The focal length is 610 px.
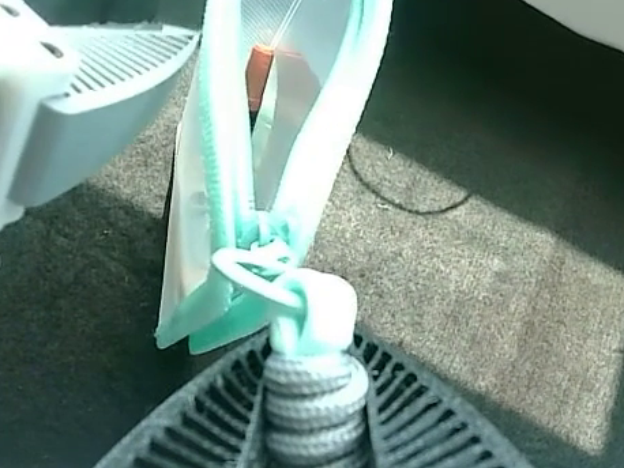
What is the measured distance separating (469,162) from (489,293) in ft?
0.288

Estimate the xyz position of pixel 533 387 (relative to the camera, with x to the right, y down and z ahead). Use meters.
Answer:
(0.128, 0.089, 0.347)

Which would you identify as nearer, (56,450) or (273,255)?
(273,255)

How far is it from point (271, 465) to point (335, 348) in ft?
0.074

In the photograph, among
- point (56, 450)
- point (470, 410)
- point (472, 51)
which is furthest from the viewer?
point (472, 51)

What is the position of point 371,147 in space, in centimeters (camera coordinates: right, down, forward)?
(3.7, -5.5, 38.6)

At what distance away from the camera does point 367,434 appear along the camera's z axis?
103 millimetres

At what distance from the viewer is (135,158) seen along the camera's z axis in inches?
14.27

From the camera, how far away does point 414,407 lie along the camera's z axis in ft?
0.329

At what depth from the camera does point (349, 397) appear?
4.10 inches

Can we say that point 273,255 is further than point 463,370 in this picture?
No

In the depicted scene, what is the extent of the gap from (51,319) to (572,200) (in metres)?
0.318

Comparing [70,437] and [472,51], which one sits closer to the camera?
[70,437]

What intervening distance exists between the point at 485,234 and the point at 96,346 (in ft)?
0.757

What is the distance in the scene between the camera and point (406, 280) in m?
0.358

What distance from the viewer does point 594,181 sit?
402mm

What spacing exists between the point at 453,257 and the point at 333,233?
7.5 centimetres

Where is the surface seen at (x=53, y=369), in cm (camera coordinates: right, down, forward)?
(-12.7, 6.7, 31.8)

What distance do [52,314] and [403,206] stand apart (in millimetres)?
202

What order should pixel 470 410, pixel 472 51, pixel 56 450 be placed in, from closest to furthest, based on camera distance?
1. pixel 470 410
2. pixel 56 450
3. pixel 472 51

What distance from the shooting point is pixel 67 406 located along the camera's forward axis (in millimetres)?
313

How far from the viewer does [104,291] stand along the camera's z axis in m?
0.334

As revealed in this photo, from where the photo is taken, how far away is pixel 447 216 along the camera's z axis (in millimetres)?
376
